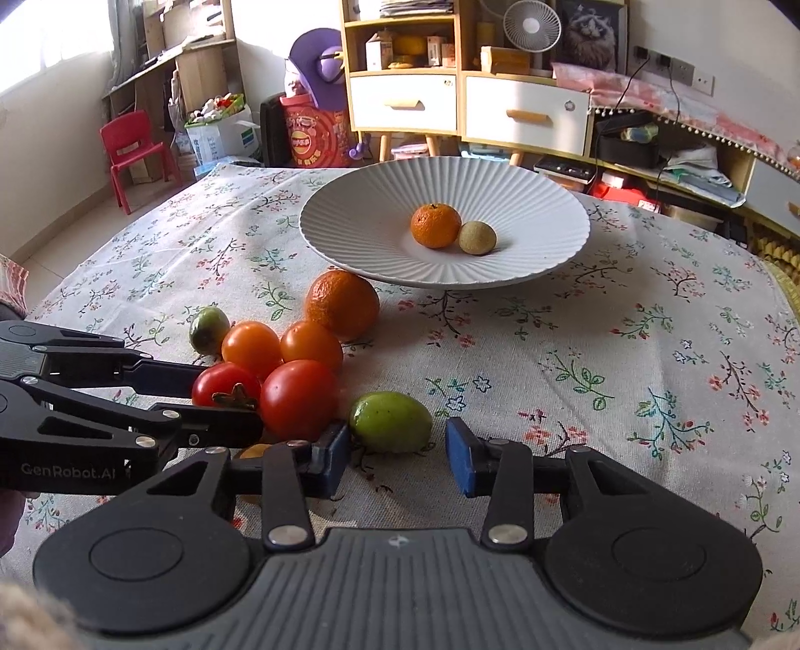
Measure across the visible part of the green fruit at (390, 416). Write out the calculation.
Physical size ≈ 2.6 cm
Edge pixels: (390, 391), (390, 453)
Size in the image = 453 − 391 = 62 px
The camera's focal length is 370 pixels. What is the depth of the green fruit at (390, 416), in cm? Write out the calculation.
Depth = focal length × physical size ÷ size in the image = 370 × 2.6 ÷ 62 = 15.5 cm
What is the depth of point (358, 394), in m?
0.180
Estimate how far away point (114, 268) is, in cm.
31.5
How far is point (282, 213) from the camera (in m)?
0.343
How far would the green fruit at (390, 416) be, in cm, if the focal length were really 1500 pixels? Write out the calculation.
Depth = focal length × physical size ÷ size in the image = 1500 × 2.6 ÷ 62 = 62.9 cm
